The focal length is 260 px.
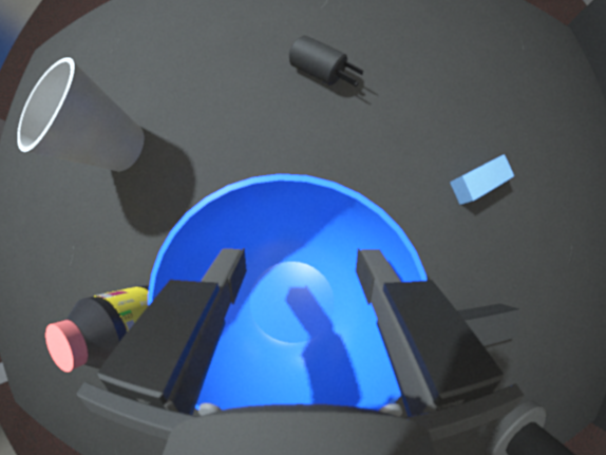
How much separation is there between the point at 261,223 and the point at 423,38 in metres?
0.26

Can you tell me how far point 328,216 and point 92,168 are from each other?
0.26 meters

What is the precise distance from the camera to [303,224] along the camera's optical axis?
0.576 feet

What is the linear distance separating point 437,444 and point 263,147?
34.6 centimetres

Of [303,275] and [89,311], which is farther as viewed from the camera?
[303,275]

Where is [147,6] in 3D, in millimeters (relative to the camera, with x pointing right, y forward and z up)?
(-228, 228, 328)

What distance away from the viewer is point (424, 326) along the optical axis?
0.234 ft

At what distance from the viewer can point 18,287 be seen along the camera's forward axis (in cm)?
20.9

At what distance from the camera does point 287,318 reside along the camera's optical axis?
0.19 meters

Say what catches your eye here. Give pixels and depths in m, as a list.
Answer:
- plug [321, 61]: 0.176 m
- cup [78, 121]: 0.118 m
- bottle [95, 327]: 0.112 m
- bowl [292, 291]: 0.190 m
- block [492, 322]: 0.156 m

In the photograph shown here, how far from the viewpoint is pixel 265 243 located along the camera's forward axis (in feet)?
0.61

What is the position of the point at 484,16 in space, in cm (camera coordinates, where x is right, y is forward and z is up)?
(25.5, 20.7, 29.4)

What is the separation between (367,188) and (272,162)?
7.9 centimetres

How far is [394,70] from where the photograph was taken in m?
0.20

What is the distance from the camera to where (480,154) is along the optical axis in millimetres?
195

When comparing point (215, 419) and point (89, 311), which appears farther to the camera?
point (89, 311)

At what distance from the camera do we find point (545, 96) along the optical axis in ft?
0.64

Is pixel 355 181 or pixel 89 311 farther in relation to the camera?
pixel 355 181
